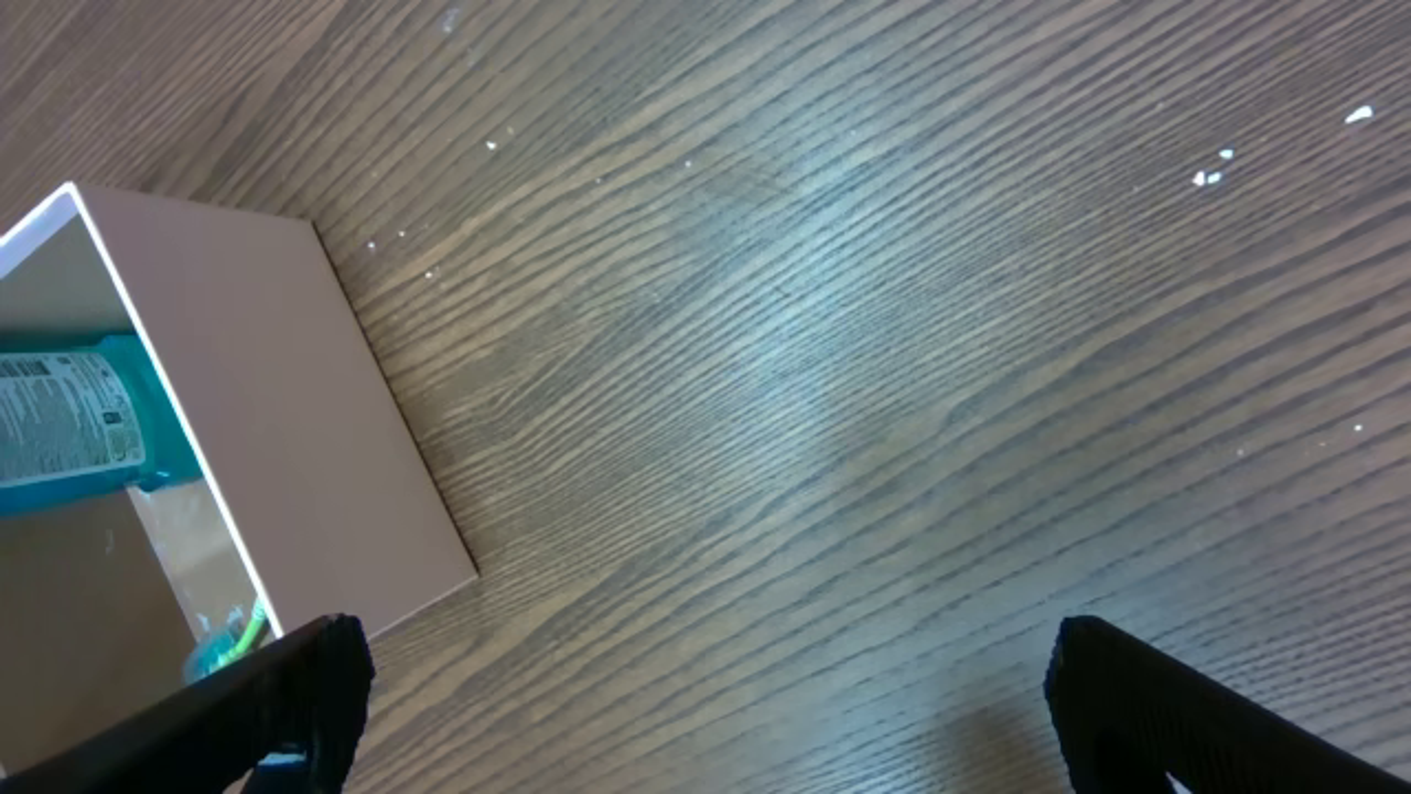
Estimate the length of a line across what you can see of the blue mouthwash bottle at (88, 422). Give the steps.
True size ≈ 6.5 cm
Opposite edges: (76, 350), (100, 493)
Apparent size = √((100 − 76)² + (493 − 350)²) = 145 px
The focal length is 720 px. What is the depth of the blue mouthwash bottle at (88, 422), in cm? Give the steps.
Depth = focal length × true size ÷ apparent size = 720 × 6.5 ÷ 145 = 32.3 cm
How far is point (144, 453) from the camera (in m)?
0.32
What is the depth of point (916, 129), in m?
0.26
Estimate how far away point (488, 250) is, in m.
0.31
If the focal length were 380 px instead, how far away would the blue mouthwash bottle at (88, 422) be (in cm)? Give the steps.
Depth = focal length × true size ÷ apparent size = 380 × 6.5 ÷ 145 = 17.0 cm
